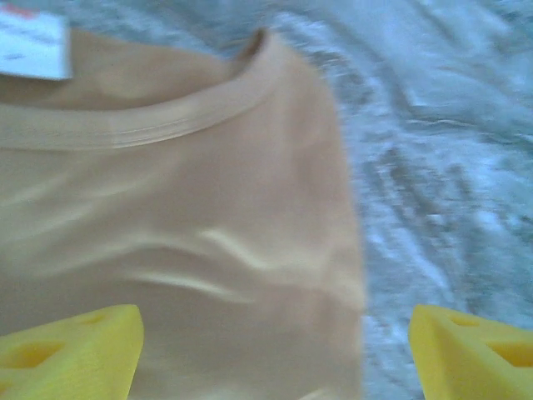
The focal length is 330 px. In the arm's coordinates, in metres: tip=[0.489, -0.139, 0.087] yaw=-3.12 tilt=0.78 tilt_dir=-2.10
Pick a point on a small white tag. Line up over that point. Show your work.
Small white tag: pixel (34, 37)
Going straight down, the gripper lands at: (209, 301)
Gap right in the picture ≈ -0.079 m
Gap up in the picture ≈ 0.107 m
Picture right, in the arm's axes = (cos(yaw), sin(yaw)) = (cos(-3.12), sin(-3.12)) = (-1.000, -0.022)
Picture up, in the arm's axes = (-sin(yaw), cos(yaw)) = (0.022, -1.000)
Move = gap right × picture right + gap up × picture up = -0.079 × (-1.000, -0.022) + 0.107 × (0.022, -1.000) = (0.081, -0.105) m
Target = tip + move = (0.489, -0.139) + (0.081, -0.105) = (0.570, -0.244) m
Length of the move = √(0.081² + (-0.105)²) = 0.133 m
Already lined up (within 0.02 m)? 0.133 ≥ 0.02, so no
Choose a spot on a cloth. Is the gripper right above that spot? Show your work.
Cloth: pixel (175, 185)
Going straight down, the gripper lands at: (209, 301)
Gap right in the picture ≈ -0.018 m
Gap up in the picture ≈ 0.052 m
Picture right, in the arm's axes = (cos(yaw), sin(yaw)) = (cos(-3.12), sin(-3.12)) = (-1.000, -0.022)
Picture up, in the arm's axes = (-sin(yaw), cos(yaw)) = (0.022, -1.000)
Move = gap right × picture right + gap up × picture up = -0.018 × (-1.000, -0.022) + 0.052 × (0.022, -1.000) = (0.019, -0.052) m
Target = tip + move = (0.489, -0.139) + (0.019, -0.052) = (0.508, -0.191) m
Length of the move = √(0.019² + (-0.052)²) = 0.055 m
Lined up (within 0.02 m)? 0.055 ≥ 0.02, so no
